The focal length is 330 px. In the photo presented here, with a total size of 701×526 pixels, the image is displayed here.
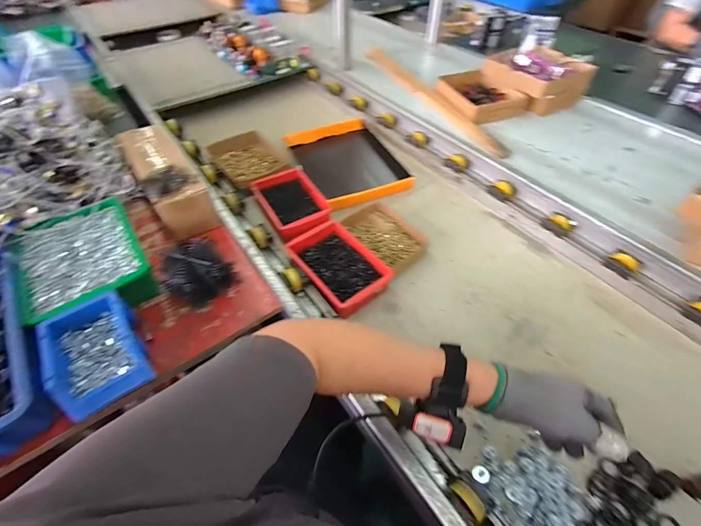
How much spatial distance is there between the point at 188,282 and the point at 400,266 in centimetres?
39.1

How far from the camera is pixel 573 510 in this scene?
0.449 metres

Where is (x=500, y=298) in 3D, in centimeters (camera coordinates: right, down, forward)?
(30.4, 7.1, 67.0)

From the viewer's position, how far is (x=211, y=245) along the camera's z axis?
1.931ft

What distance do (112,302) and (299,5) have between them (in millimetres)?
1656

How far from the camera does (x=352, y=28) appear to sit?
3.656 feet

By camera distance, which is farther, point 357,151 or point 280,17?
point 280,17

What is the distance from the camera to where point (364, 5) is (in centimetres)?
162.0

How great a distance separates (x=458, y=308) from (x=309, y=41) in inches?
54.82

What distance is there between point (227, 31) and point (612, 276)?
4.808 feet

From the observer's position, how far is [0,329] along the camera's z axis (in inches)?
18.92

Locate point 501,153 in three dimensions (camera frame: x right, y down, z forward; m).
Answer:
(0.388, -0.280, 0.851)

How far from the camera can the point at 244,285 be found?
1.982 ft

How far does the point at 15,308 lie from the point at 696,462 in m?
1.048

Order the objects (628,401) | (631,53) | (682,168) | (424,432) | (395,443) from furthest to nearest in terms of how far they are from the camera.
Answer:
(631,53) > (682,168) > (628,401) > (395,443) > (424,432)

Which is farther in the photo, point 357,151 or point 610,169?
point 357,151

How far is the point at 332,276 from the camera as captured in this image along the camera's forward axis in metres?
0.642

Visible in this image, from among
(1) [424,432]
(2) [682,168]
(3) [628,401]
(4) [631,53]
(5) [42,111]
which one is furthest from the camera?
(4) [631,53]

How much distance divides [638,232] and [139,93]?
4.620ft

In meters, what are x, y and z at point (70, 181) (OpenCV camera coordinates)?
(-0.538, -0.157, 0.637)

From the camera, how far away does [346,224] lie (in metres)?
0.769

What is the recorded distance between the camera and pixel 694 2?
1244 mm

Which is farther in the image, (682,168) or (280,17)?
(280,17)
